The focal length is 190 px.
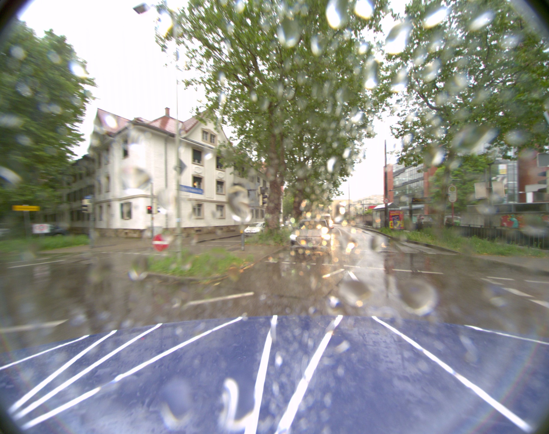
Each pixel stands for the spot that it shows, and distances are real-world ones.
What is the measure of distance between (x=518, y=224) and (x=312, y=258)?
2235cm

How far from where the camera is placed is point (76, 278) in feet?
19.8

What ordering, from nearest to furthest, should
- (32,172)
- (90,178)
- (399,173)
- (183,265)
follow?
(183,265) → (32,172) → (90,178) → (399,173)

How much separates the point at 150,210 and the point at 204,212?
785 centimetres

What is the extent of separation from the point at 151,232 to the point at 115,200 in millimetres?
6260

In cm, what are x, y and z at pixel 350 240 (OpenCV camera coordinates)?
(589, 169, 1526)

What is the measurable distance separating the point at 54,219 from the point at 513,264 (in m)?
63.5

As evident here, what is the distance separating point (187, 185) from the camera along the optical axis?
65.6ft

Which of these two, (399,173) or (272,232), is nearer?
(272,232)

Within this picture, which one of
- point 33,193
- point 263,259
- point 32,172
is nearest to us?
point 263,259

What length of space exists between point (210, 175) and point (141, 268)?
1844cm

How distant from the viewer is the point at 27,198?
1671 centimetres

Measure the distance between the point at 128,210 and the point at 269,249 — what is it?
51.4 feet

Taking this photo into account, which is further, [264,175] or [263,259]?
[264,175]

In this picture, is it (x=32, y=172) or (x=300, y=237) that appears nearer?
(x=300, y=237)

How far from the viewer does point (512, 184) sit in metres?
33.9

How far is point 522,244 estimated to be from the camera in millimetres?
9061

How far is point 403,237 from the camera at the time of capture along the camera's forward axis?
13.9 m

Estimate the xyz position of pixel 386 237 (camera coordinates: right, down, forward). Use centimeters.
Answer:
(1002, 163, 1752)

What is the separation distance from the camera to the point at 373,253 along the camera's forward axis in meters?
9.50

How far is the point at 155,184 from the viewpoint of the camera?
58.3 ft

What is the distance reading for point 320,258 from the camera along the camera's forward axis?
8.50 m

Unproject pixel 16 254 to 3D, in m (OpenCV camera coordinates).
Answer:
(-15.96, 2.17, 11.87)
